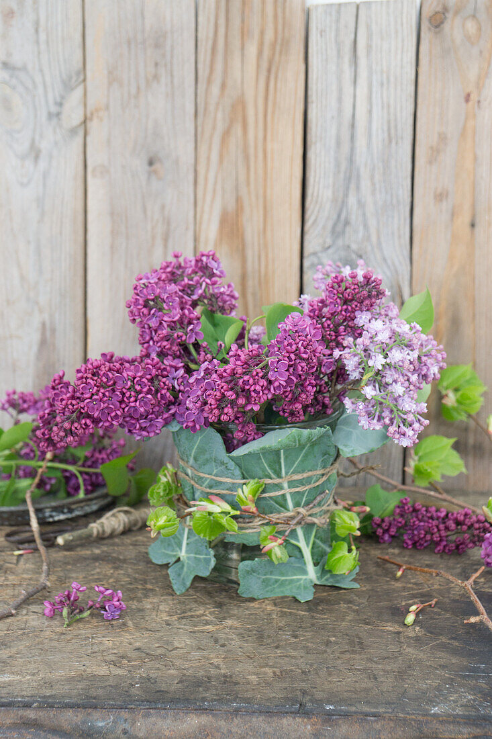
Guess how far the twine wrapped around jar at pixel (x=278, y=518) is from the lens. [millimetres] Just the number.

536

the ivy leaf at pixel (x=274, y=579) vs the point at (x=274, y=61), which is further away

point at (x=274, y=61)

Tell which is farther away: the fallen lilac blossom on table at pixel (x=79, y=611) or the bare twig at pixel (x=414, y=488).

bare twig

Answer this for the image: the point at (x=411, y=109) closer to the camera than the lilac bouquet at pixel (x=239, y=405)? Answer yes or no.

No

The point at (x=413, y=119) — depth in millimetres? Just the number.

714

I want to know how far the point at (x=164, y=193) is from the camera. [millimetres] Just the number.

753

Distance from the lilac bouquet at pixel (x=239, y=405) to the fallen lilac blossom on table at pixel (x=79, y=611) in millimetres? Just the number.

186

